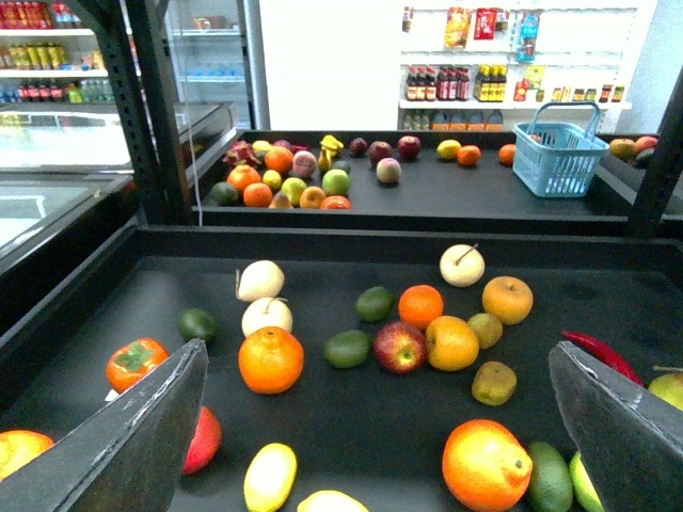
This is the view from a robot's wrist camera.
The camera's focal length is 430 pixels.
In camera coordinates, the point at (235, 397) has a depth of six hundred forty-eight millimetres.
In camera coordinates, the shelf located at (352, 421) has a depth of six hundred eleven millimetres.
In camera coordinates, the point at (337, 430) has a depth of five hundred ninety-nine millimetres.
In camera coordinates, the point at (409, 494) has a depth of five hundred nineteen millimetres.
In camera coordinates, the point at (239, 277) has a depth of nine hundred forty-three millimetres.
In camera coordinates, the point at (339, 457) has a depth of five hundred sixty-five millimetres.
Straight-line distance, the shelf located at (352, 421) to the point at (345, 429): seventeen millimetres.
